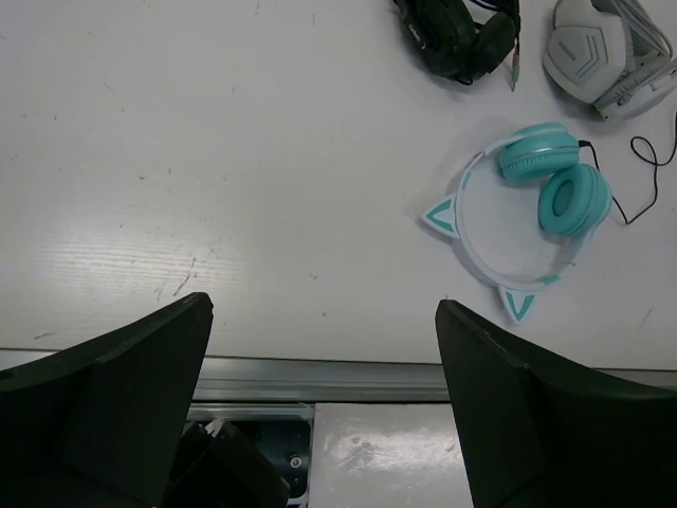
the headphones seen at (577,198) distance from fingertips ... 17.2 inches
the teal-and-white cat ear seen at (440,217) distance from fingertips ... 13.3 inches
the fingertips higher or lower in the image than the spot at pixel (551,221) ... lower
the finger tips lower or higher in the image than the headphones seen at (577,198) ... lower
